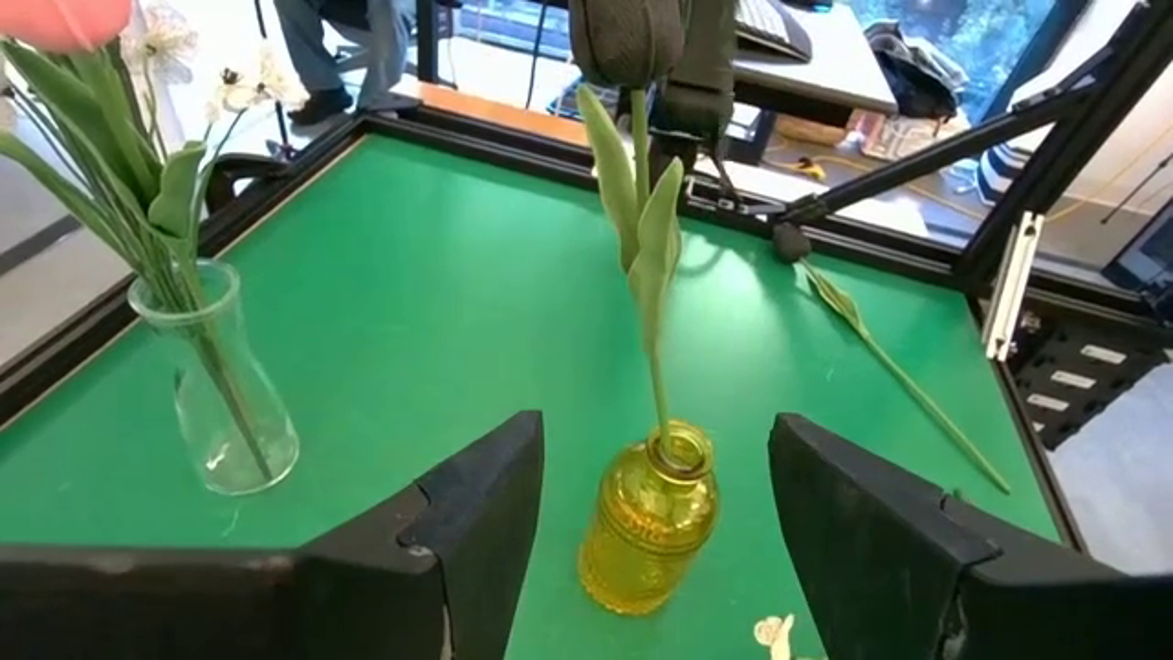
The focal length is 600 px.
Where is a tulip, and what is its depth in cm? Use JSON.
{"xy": [625, 30], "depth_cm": 17.4}
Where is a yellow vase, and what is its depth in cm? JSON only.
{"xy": [653, 523], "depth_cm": 28.6}
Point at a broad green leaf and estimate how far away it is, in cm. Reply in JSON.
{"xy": [653, 266], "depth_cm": 21.8}
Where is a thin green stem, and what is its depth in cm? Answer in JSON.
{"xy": [636, 92], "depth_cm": 18.5}
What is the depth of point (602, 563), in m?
0.33
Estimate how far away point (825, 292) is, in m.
0.61
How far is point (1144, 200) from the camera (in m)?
2.75
